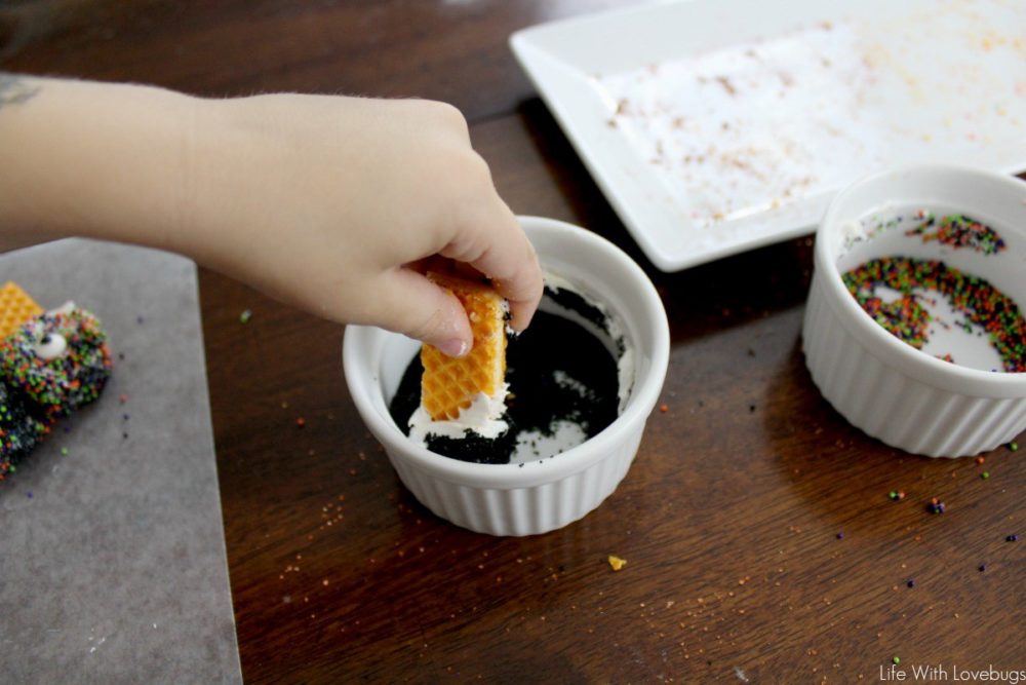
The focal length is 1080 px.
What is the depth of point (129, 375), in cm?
36.1
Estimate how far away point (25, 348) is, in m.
0.33
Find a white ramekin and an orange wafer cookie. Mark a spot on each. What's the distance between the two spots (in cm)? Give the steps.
White ramekin: at (534, 479), depth: about 27.8 cm
Orange wafer cookie: at (473, 367), depth: about 29.0 cm
Gap across the image: about 3.3 cm
Depth gap = 29.0 - 27.8 = 1.2 cm
Total distance = sqrt(gap across the image^2 + depth gap^2) = sqrt(3.3^2 + 1.2^2) = 3.5 cm
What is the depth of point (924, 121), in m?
0.42
